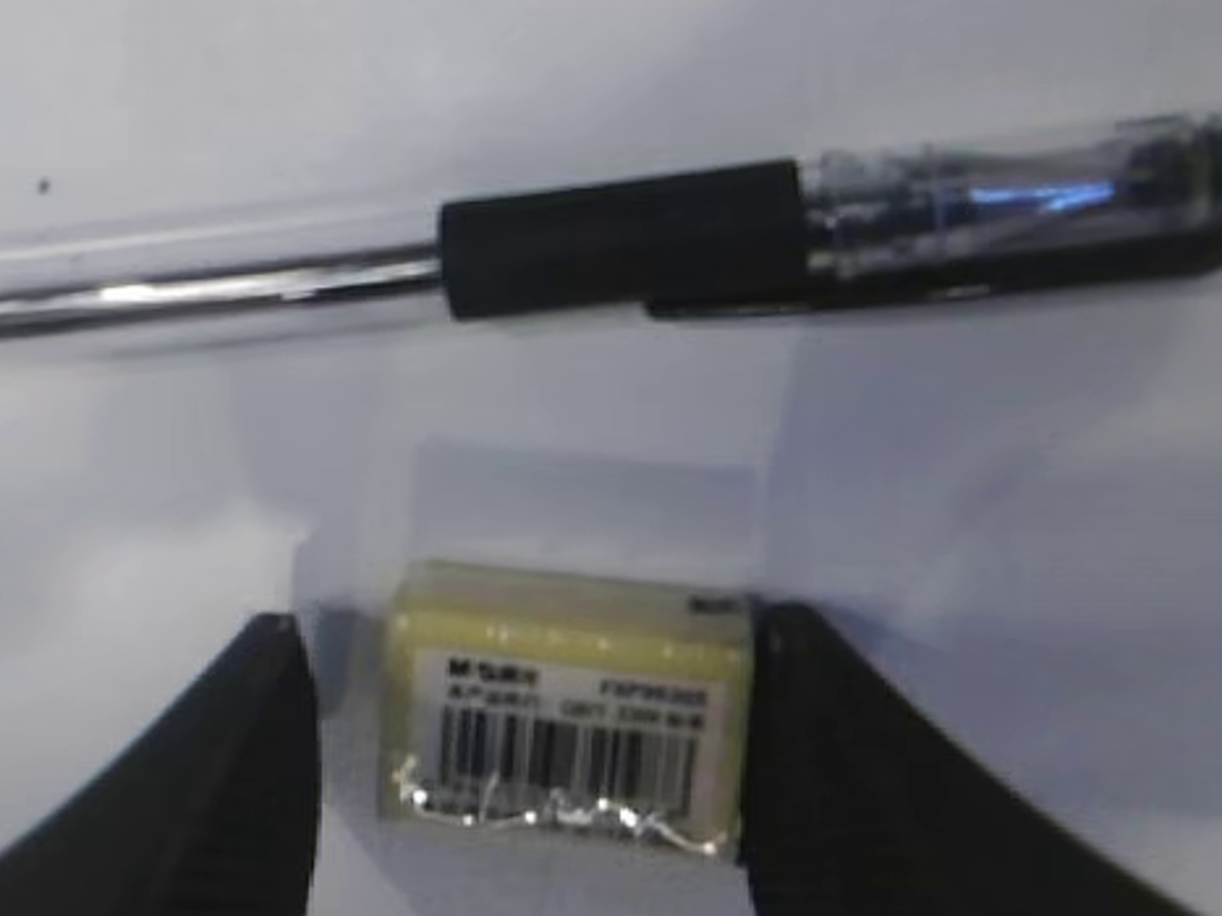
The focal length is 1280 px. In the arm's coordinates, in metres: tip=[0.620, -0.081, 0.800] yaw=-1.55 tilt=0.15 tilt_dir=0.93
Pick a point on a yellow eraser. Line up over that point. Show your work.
Yellow eraser: pixel (569, 713)
Where the gripper would land: (520, 646)
Gap right in the picture ~ 0.006 m
Gap up in the picture ~ 0.003 m
Picture right, in the arm's axes = (cos(yaw), sin(yaw)) = (cos(-1.55), sin(-1.55)) = (0.021, -1.000)
Picture up, in the arm's axes = (-sin(yaw), cos(yaw)) = (1.000, 0.021)
Move = gap right * picture right + gap up * picture up = 0.006 * (0.021, -1.000) + 0.003 * (1.000, 0.021) = (0.003, -0.006) m
Target = tip + move = (0.620, -0.081) + (0.003, -0.006) = (0.623, -0.087) m
Distance to move = sqrt(0.003**2 + (-0.006)**2) = 0.007 m
Lined up already (within 0.02 m)? 0.007 < 0.02, so yes
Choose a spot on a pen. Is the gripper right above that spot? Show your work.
Pen: pixel (608, 249)
Where the gripper would land: (520, 646)
Gap right in the picture ~ 0.008 m
Gap up in the picture ~ 0.040 m
Picture right, in the arm's axes = (cos(yaw), sin(yaw)) = (cos(-1.55), sin(-1.55)) = (0.021, -1.000)
Picture up, in the arm's axes = (-sin(yaw), cos(yaw)) = (1.000, 0.021)
Move = gap right * picture right + gap up * picture up = 0.008 * (0.021, -1.000) + 0.040 * (1.000, 0.021) = (0.040, -0.007) m
Target = tip + move = (0.620, -0.081) + (0.040, -0.007) = (0.660, -0.088) m
Distance to move = sqrt(0.040**2 + (-0.007)**2) = 0.041 m
Lined up (within 0.02 m)? 0.041 >= 0.02, so no
